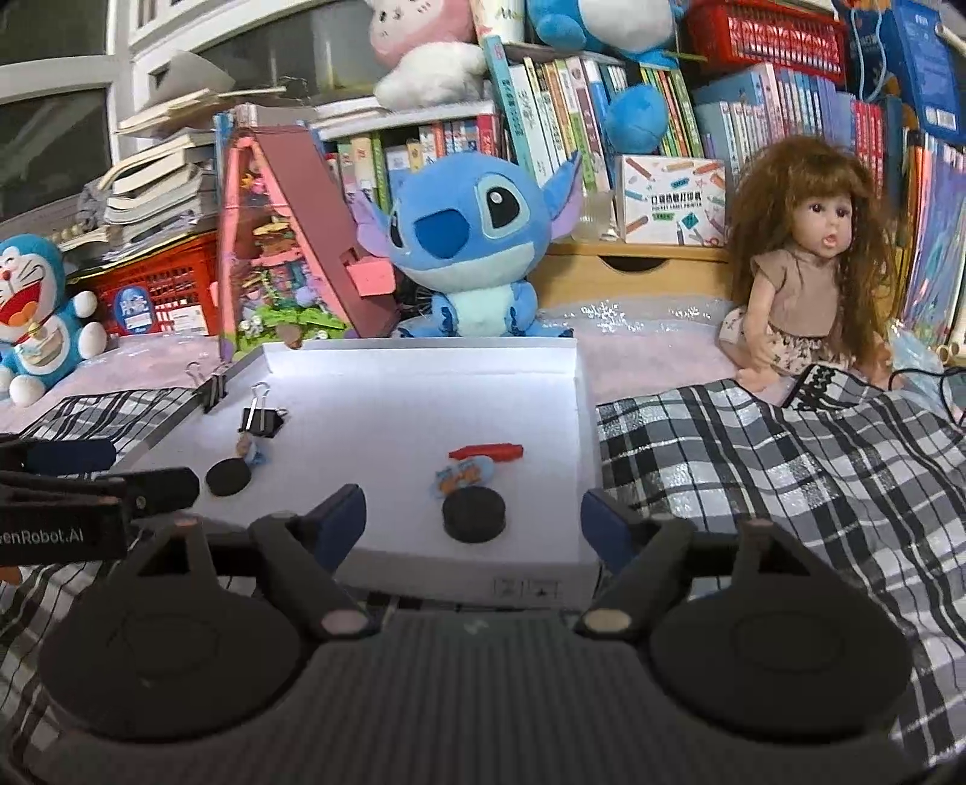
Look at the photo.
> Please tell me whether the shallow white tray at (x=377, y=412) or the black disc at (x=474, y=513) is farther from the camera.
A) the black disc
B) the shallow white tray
B) the shallow white tray
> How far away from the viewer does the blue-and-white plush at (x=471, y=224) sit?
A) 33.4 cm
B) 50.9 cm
A) 33.4 cm
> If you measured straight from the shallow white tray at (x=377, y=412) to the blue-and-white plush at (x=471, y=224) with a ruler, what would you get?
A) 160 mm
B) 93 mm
A) 160 mm
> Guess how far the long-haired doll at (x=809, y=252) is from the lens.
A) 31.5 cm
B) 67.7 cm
A) 31.5 cm
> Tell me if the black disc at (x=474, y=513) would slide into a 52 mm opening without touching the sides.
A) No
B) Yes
B) Yes
